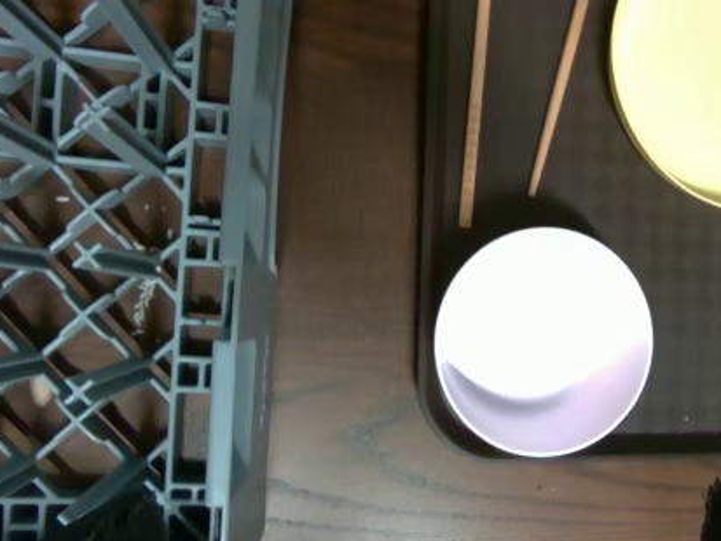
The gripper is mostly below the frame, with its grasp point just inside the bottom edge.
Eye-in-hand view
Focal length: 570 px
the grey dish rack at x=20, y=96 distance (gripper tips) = 31.1cm.
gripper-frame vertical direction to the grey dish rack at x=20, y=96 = Up.
